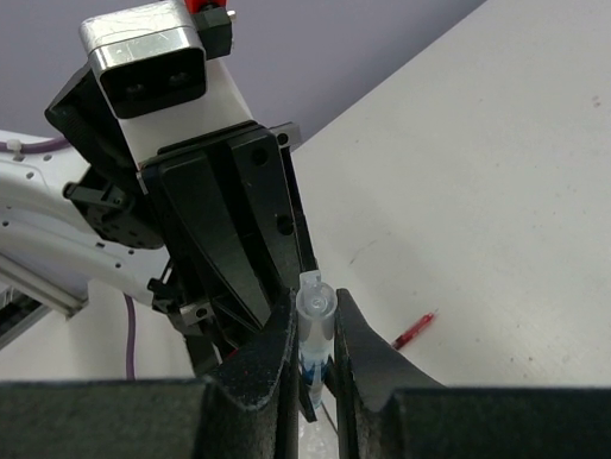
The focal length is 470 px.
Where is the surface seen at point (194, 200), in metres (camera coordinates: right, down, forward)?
(-0.047, -0.012, 0.199)

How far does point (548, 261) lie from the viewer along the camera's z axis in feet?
1.486

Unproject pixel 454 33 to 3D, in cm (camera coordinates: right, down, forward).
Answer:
(24.1, -31.6, 74.2)

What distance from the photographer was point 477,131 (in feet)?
1.960

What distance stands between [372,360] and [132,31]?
15.3 cm

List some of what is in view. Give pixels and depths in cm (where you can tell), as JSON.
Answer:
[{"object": "red pen", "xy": [414, 328], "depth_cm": 47.7}, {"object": "clear cap", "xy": [316, 309]}]

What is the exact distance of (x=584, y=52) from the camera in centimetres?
58.5

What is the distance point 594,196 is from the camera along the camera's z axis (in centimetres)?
46.7

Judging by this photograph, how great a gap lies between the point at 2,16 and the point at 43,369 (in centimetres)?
50.3

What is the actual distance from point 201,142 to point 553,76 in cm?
55.3

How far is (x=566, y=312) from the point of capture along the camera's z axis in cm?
41.7

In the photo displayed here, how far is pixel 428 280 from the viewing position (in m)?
0.507

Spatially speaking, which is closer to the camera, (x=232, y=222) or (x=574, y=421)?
(x=574, y=421)

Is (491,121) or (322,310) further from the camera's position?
(491,121)

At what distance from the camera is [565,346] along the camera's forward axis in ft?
1.315

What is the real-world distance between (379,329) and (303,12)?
476 millimetres

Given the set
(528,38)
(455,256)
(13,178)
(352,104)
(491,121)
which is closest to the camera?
(13,178)

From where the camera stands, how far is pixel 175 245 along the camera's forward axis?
0.225 m
